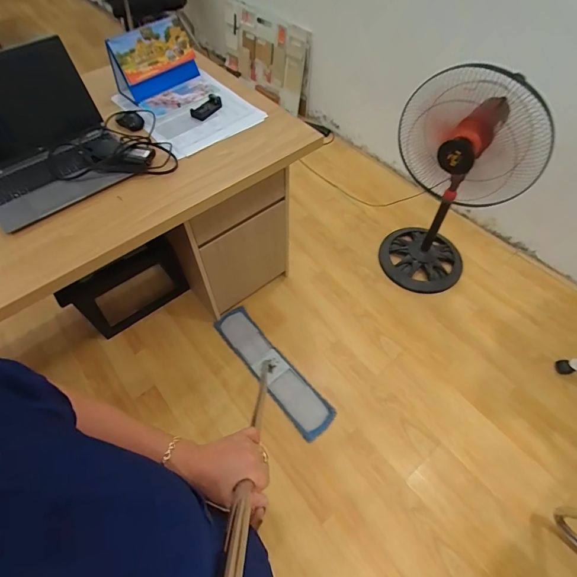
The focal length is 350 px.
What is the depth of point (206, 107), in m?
1.053
